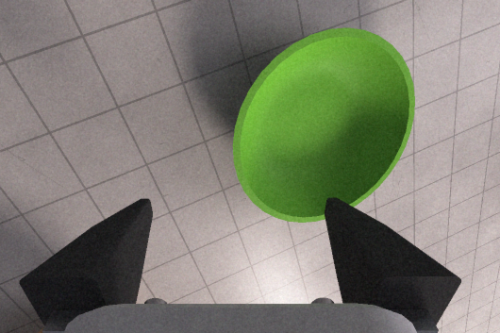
which one closer to gripper, the spot at <15, 205> or the bowl at <324, 124>? Use a full sentence.
Measured against the spot at <15, 205> and the bowl at <324, 124>, the gripper tips sit closer to the bowl at <324, 124>.

How far should I advance the hand so its fingertips are level with the spot at <313, 200>? Use a full sentence.
Moving straight along its axis, the tool tip reaches the level of the spot at <313, 200> after 0.037 metres.

Does the spot at <313, 200> sit on the left-hand side of the gripper in this picture? True or false?
false

fingers to the spot at <370, 187> how far
Use a full sentence.
Right now, the spot at <370, 187> is 0.079 metres from the gripper tips.

